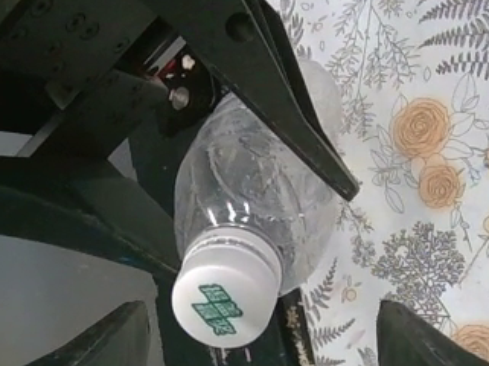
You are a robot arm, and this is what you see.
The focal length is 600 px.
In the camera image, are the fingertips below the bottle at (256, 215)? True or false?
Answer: True
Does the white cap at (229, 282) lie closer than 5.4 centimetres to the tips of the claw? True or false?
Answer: True
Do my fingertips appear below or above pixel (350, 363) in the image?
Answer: Above
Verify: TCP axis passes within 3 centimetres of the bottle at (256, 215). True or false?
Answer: True
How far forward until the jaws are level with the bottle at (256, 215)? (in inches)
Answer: 1.9 inches
